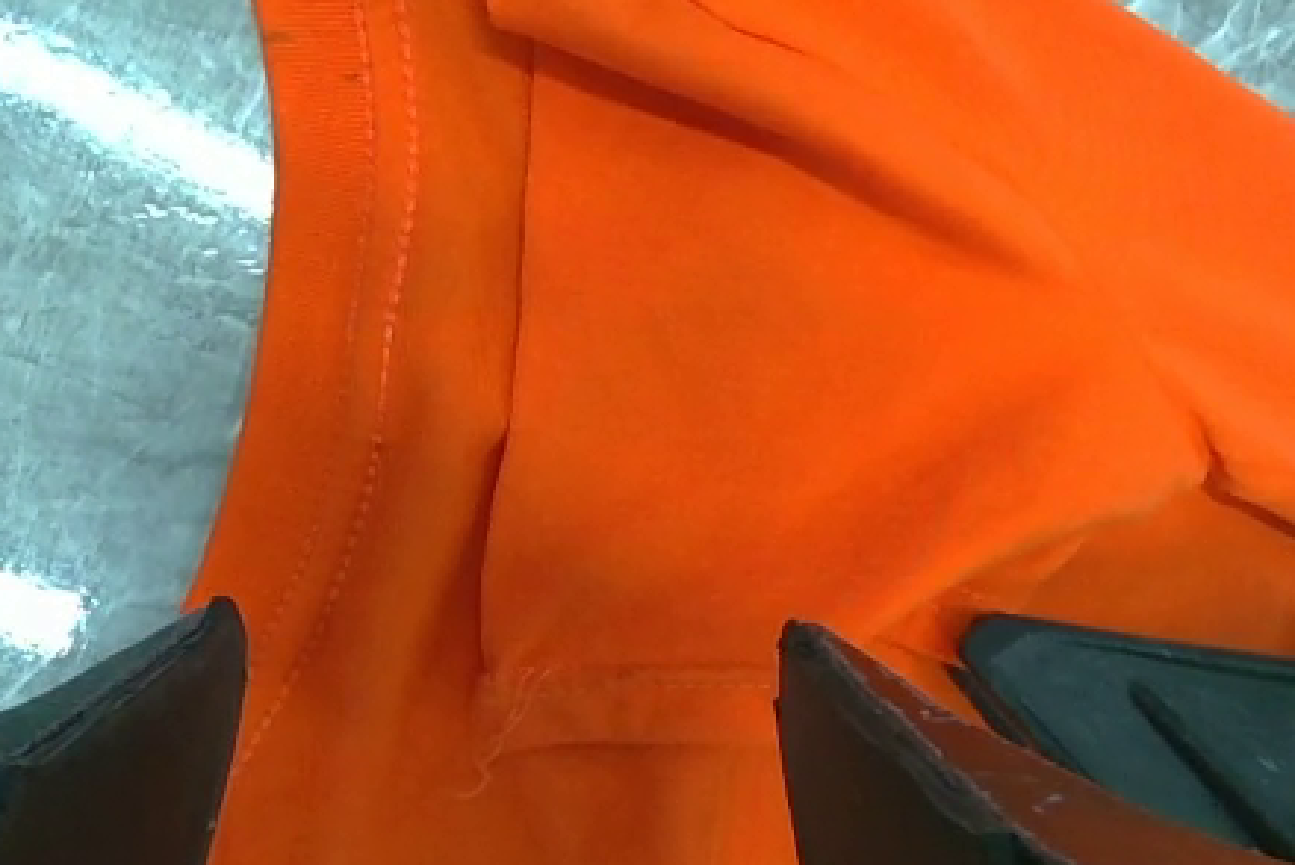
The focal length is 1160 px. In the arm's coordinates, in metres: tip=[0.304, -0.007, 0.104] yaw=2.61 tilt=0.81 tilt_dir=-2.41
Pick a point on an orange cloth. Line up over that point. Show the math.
Orange cloth: at (765, 258)
Spot straight below the gripper: (400, 543)
Gap right in the picture: about 0.076 m
Gap up in the picture: about 0.058 m
Picture right, in the arm's axes = (cos(yaw), sin(yaw)) = (cos(2.61), sin(2.61)) = (-0.862, 0.507)
Picture up, in the arm's axes = (-sin(yaw), cos(yaw)) = (-0.507, -0.862)
Move = gap right * picture right + gap up * picture up = 0.076 * (-0.862, 0.507) + 0.058 * (-0.507, -0.862) = (-0.095, -0.011) m
Target = tip + move = (0.304, -0.007) + (-0.095, -0.011) = (0.209, -0.018) m
Length of the move = sqrt((-0.095)^2 + (-0.011)^2) = 0.096 m
Lined up before moving (within 0.02 m)? 0.096 >= 0.02, so no
